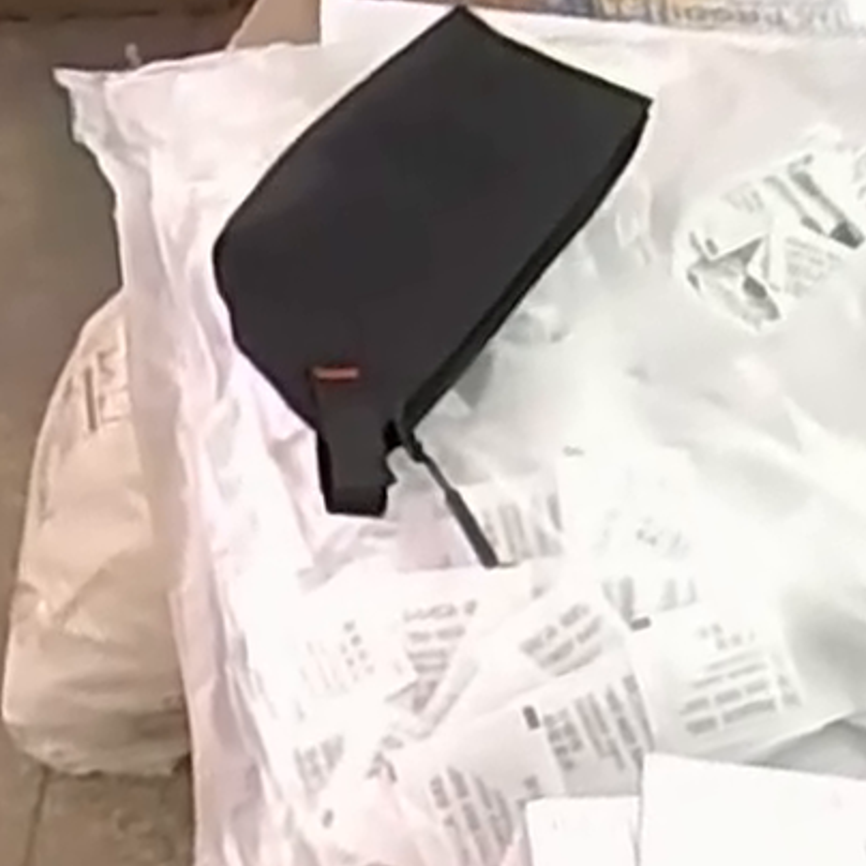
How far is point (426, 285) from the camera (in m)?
0.497
